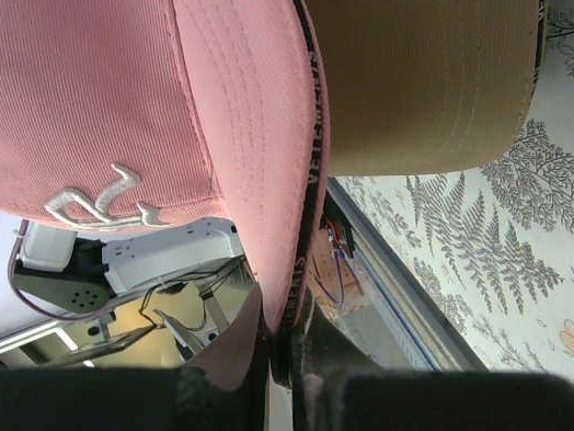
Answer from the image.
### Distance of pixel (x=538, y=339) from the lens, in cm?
24.1 centimeters.

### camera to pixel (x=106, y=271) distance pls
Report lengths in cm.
59.4 centimeters.

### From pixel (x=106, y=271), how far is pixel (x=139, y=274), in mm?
46 millimeters.

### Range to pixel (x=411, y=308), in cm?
45.9 centimeters.

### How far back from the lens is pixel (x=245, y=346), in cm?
8.4 centimeters.

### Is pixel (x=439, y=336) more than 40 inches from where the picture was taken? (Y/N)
N.

